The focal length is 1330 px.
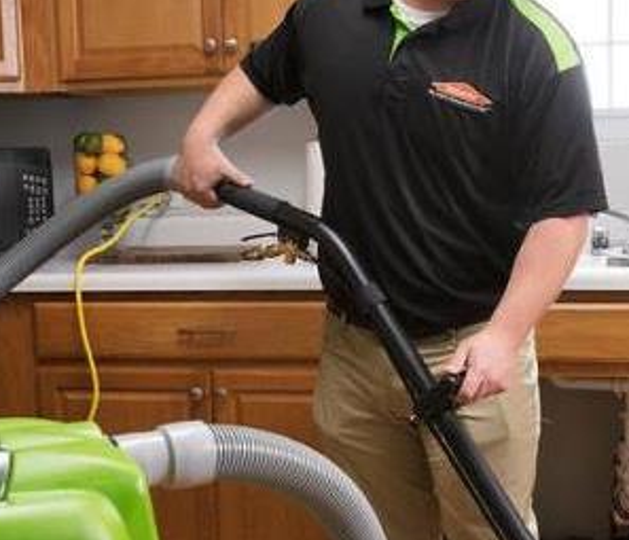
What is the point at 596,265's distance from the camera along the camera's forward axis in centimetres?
270

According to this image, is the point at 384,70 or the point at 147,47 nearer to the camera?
the point at 384,70

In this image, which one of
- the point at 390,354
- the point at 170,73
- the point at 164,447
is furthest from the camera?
the point at 170,73

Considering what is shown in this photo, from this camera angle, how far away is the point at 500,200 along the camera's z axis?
1.95m

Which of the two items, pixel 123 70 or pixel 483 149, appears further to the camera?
pixel 123 70

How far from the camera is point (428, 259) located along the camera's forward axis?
195cm

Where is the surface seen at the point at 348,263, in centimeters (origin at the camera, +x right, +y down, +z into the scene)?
(4, -1, 176)

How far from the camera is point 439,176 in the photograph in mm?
1940

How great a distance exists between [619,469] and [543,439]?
0.29m

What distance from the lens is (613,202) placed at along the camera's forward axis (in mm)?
3168

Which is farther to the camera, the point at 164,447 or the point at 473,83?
the point at 473,83

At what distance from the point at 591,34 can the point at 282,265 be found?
3.34ft

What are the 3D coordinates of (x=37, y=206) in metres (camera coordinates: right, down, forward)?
(-0.66, -0.15, 3.24)

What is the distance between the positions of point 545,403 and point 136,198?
1515mm

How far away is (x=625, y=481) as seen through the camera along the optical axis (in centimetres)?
283

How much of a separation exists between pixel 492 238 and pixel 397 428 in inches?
13.2

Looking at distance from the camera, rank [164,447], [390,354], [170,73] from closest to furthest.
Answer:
[164,447] < [390,354] < [170,73]

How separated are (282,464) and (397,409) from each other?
888 mm

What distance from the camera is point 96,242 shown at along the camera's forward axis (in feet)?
10.7

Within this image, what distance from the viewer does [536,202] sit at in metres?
1.87

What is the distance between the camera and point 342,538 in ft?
3.99

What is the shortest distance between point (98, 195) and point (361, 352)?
48 cm

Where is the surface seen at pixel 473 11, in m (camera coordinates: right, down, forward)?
(0.23, -0.36, 1.93)
